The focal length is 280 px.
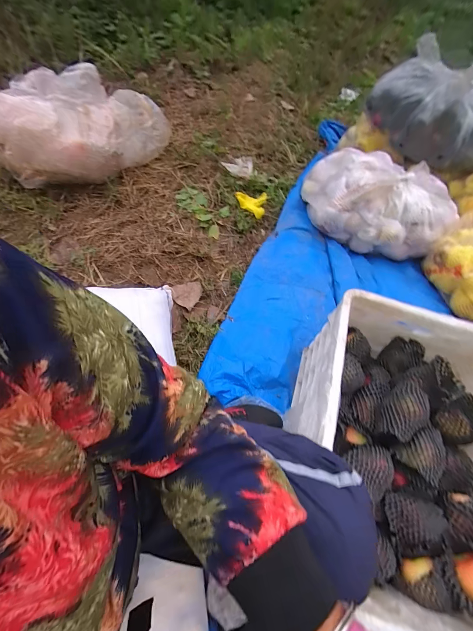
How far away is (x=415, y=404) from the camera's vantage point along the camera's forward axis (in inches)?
19.36

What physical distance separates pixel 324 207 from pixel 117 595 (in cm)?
101.3

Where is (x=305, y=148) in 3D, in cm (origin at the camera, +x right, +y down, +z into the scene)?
(34.2, -82.9, 138.6)

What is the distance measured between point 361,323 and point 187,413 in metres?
0.495

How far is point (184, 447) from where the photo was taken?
0.247m

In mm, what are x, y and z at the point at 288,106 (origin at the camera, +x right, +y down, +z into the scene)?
(298, -1206, 1607)

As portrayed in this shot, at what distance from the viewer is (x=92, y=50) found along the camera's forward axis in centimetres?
155.6

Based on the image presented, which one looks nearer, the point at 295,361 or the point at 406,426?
the point at 406,426

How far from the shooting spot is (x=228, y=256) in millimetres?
998

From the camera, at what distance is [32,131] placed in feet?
2.626

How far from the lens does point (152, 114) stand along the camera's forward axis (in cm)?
107.1

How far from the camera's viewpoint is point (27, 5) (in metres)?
1.412

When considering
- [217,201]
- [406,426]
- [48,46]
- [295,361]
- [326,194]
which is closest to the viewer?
[406,426]

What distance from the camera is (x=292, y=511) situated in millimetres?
223

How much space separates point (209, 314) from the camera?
2.786 feet

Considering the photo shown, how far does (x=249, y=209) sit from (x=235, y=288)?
1.306 ft

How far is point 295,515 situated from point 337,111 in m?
2.148

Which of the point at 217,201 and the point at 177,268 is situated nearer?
the point at 177,268

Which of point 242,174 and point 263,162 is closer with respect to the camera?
point 242,174

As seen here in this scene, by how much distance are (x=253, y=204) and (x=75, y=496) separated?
1.111 m

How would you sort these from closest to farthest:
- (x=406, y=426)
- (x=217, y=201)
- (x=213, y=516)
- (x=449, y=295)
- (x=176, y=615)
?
(x=213, y=516), (x=176, y=615), (x=406, y=426), (x=449, y=295), (x=217, y=201)

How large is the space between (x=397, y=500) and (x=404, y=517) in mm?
23

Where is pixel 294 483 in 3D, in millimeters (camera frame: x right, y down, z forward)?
(58, 168, 279)
